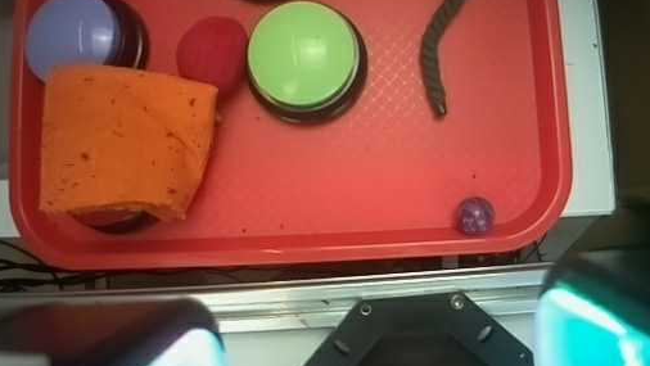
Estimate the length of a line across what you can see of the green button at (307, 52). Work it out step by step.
Real span ≈ 8.3 cm
Opposite edges: (307, 1), (307, 122)
Apparent span = 122 - 1 = 121 px
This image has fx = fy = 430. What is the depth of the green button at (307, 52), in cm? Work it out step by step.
Distance from the camera = focal length × real span / apparent span = 430 × 8.3 / 121 = 29.5 cm
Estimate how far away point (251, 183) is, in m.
0.306
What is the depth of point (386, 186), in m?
0.309
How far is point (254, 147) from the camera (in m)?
0.308
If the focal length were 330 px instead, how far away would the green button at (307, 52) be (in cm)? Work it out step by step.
Distance from the camera = focal length × real span / apparent span = 330 × 8.3 / 121 = 22.6 cm
